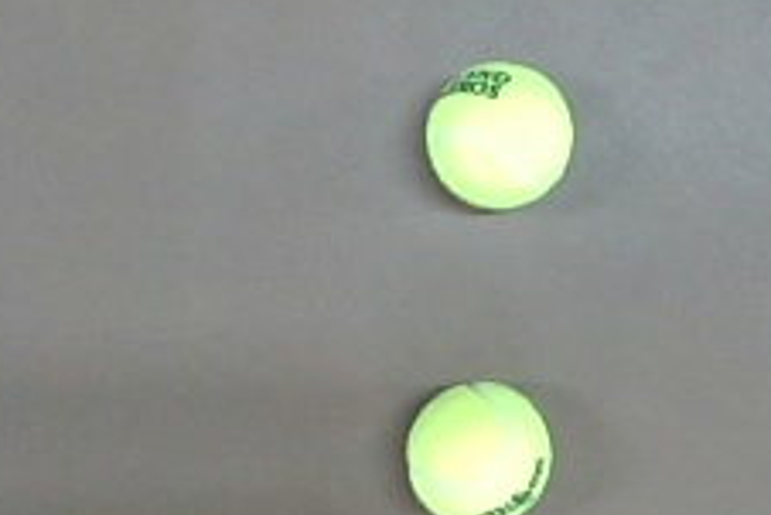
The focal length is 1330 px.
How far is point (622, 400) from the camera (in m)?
0.65
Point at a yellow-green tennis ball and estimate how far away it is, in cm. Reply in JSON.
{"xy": [482, 455], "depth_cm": 59.4}
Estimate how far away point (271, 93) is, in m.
0.64
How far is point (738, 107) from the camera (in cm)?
64.8
